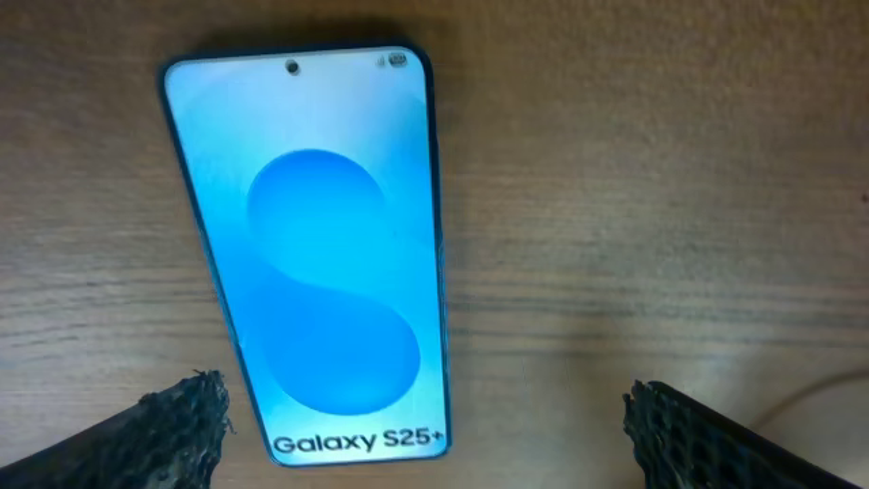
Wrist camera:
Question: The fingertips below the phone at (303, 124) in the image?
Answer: yes

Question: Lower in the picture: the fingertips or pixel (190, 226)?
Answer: the fingertips

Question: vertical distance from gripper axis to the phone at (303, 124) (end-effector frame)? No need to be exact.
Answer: up by 5 centimeters

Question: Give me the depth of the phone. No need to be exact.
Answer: 12 centimeters

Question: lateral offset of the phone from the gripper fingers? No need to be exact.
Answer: left by 4 centimeters

